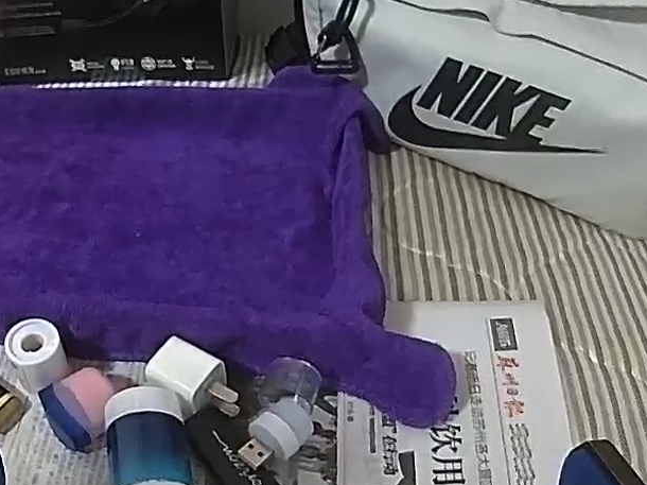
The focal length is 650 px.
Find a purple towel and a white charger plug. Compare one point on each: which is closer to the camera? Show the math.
Purple towel: at (111, 212), depth ~ 40.4 cm
White charger plug: at (188, 371), depth ~ 29.6 cm
Depths: 29.6 < 40.4
Closer to the camera: white charger plug
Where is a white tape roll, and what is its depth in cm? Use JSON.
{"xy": [37, 350], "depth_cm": 31.0}
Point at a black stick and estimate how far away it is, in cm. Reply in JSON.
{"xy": [255, 483], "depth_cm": 27.1}
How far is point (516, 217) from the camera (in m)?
0.409
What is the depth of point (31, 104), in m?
0.458
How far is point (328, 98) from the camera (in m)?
0.436
